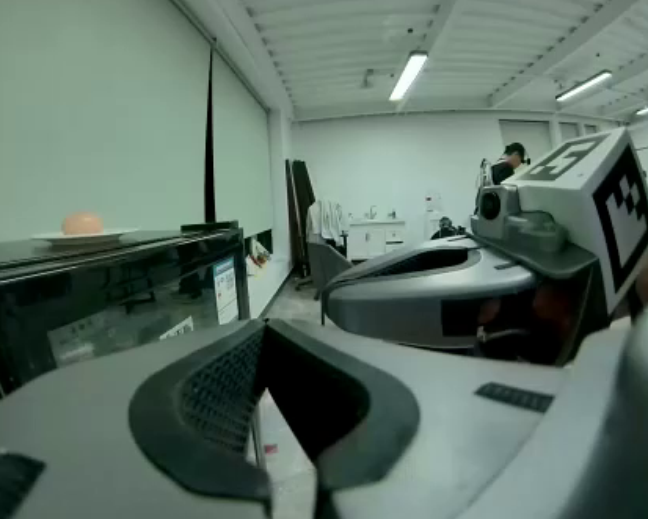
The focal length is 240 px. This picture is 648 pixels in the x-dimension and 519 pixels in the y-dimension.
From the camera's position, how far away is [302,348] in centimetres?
9.3

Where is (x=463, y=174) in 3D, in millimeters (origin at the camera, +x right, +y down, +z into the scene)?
(2664, -1431, 4110)

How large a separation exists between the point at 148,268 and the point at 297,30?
2767 millimetres

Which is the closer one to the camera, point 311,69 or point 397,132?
point 311,69

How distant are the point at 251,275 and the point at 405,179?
3249mm

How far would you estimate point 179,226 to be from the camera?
1.298m

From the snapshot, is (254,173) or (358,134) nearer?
(254,173)

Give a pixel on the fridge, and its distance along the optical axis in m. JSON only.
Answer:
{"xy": [102, 308], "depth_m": 0.143}

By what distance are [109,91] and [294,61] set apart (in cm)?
253.5

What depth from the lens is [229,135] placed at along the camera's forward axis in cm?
183.3

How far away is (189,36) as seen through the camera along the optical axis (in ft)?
3.318

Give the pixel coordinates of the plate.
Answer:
[82, 239]

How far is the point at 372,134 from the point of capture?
401.7 centimetres

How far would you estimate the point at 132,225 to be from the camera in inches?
35.38

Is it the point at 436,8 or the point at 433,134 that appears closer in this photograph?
the point at 436,8

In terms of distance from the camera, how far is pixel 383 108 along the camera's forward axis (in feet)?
12.477

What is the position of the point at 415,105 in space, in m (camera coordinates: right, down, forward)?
(1.807, -2.674, 3.762)

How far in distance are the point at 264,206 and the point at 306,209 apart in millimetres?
745

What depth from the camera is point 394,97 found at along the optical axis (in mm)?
2900
